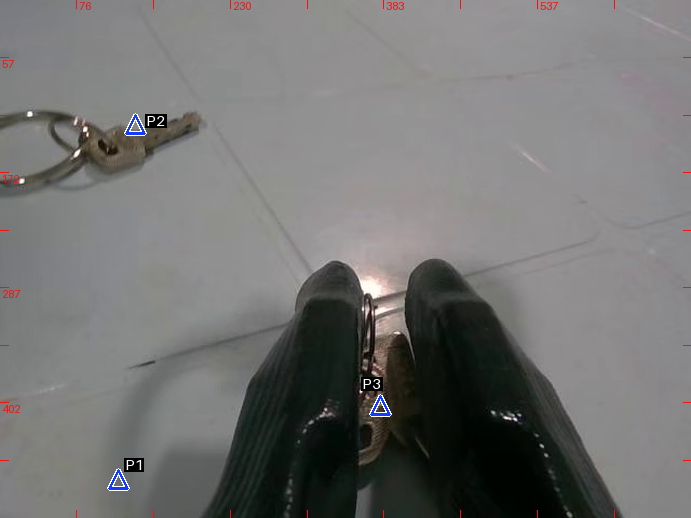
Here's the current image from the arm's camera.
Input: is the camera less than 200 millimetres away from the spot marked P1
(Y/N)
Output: Y
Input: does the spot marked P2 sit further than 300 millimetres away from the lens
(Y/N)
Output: N
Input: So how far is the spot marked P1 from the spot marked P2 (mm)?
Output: 132 millimetres
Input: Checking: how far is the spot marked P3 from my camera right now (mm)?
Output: 97 millimetres
